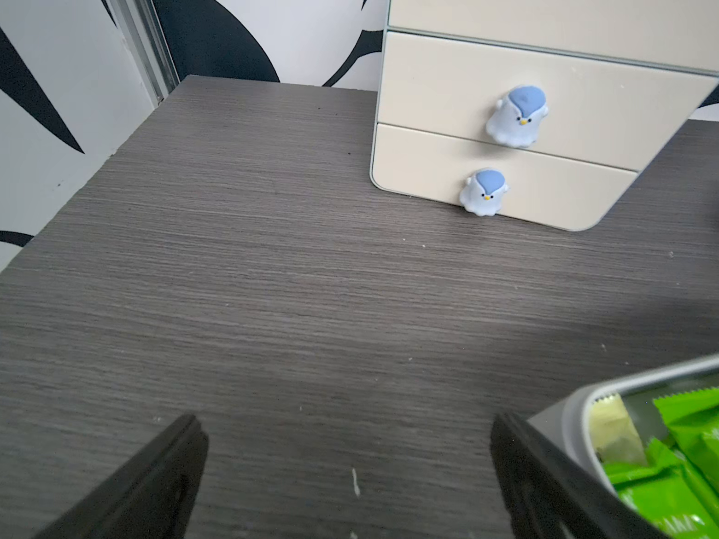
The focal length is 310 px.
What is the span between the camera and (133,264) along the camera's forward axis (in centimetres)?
20.2

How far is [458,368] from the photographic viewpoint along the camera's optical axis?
179mm

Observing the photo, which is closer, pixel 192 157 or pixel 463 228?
pixel 463 228

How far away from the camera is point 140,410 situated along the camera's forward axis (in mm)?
149

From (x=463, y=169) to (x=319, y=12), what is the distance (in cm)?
26.1

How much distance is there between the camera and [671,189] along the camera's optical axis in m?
0.304

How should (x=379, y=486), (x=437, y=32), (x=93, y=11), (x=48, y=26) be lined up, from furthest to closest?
(x=93, y=11)
(x=48, y=26)
(x=437, y=32)
(x=379, y=486)

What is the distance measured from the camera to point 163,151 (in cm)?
28.1

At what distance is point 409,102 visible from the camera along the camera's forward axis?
0.658 ft

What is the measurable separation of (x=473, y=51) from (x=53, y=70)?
1.195 ft

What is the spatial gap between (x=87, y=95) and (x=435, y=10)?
13.85 inches

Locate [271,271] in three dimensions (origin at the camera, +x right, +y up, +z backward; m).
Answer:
(-0.061, -0.001, -0.207)

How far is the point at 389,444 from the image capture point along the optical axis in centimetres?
15.3

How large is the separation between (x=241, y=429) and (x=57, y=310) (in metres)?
0.141

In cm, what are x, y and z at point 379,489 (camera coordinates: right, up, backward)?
(0.8, -9.2, -14.2)

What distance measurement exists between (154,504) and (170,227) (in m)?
0.194

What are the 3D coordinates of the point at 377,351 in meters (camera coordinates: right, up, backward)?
(0.010, -0.044, -0.180)

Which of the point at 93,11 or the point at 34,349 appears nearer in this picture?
the point at 34,349

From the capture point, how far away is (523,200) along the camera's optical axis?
0.237 metres

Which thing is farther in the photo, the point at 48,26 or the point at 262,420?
the point at 48,26

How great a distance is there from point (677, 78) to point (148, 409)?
31.3 cm

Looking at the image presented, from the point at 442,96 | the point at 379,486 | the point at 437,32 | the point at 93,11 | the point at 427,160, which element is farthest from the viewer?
the point at 93,11

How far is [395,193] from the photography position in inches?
10.38
